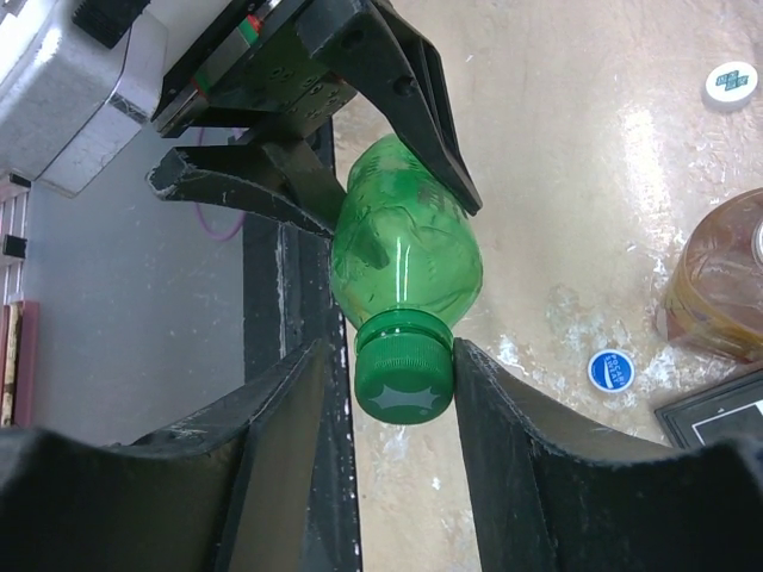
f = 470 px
> With x increasing rightward in the image, would sorting the list [the white cap at (732, 82), the translucent green plastic bottle at (407, 261)] by ascending x leave it unchanged?
no
> Ignoring the half of the frame that the white cap at (732, 82) is in, which half remains to look at, right or left?
left
> Does the white cap at (732, 82) miss out on being the more distant of it and the translucent green plastic bottle at (407, 261) from the lens?
no
> In the OpenGL convention, where the camera looks down the negative z axis, which object has the more negative z value, the green cap at (403, 368) or the white cap at (732, 82)?
the white cap
